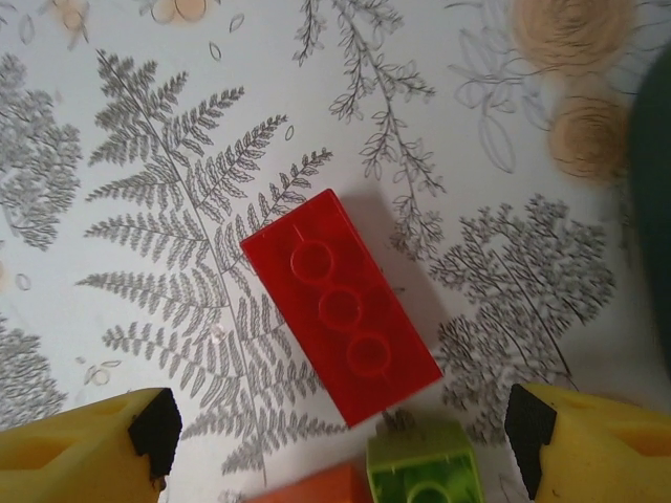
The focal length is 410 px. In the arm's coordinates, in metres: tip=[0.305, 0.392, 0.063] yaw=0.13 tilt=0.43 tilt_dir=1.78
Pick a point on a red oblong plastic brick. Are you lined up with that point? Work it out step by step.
Red oblong plastic brick: pixel (343, 313)
Where the gripper would land: (345, 372)
Error right in the image: about -0.001 m
Error up in the image: about 0.016 m
Image right, in the arm's axes = (cos(yaw), sin(yaw)) = (cos(0.13), sin(0.13)) = (0.992, 0.130)
Image up, in the arm's axes = (-sin(yaw), cos(yaw)) = (-0.130, 0.992)
Move = error right * image right + error up * image up = -0.001 * (0.992, 0.130) + 0.016 * (-0.130, 0.992) = (-0.003, 0.016) m
Target = tip + move = (0.305, 0.392) + (-0.003, 0.016) = (0.302, 0.408) m
Distance to move = sqrt((-0.003)^2 + 0.016^2) = 0.016 m
Lined up (within 0.02 m)? 0.016 < 0.02, so yes
